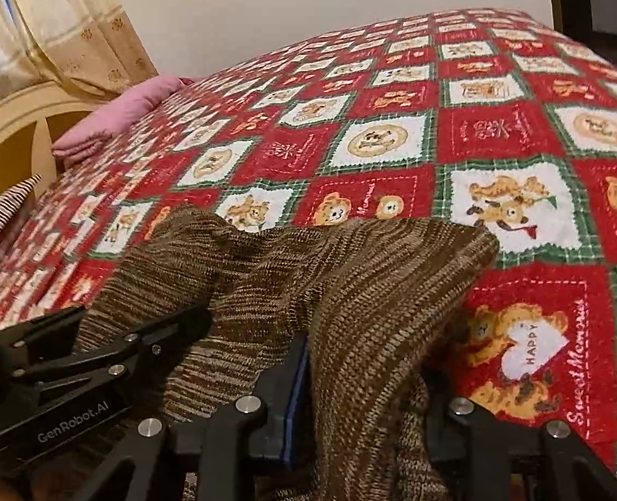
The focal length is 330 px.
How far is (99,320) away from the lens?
15.2 centimetres

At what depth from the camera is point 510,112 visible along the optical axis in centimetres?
22.3

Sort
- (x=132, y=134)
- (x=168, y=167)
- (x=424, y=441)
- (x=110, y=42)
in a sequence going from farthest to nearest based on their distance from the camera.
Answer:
1. (x=110, y=42)
2. (x=132, y=134)
3. (x=168, y=167)
4. (x=424, y=441)

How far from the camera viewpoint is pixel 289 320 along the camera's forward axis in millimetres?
140

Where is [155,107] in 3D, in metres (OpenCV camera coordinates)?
(-0.646, -0.582, 1.171)

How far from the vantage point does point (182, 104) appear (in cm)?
85.2

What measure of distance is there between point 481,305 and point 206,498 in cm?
12.5

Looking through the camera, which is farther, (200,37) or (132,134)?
(200,37)

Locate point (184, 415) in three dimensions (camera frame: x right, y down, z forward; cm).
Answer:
(-5.8, 7.4, 12.9)

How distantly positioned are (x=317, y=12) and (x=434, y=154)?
1.805 metres

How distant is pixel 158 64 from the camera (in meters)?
1.755

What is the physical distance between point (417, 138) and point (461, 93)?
101 millimetres

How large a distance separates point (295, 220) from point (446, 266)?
13.0 cm

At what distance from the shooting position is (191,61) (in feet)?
5.795

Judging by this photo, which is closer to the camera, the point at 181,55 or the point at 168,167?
the point at 168,167

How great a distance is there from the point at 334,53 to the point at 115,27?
1731mm

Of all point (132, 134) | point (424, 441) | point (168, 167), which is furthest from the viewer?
point (132, 134)

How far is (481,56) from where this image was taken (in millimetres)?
348

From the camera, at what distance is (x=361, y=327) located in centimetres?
10.0

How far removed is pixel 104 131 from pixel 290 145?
110.6 centimetres

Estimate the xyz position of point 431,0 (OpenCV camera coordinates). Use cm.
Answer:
(60.9, -136.5, 131.7)

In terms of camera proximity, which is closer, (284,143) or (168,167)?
(284,143)

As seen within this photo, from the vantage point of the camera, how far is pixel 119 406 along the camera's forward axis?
0.112 m
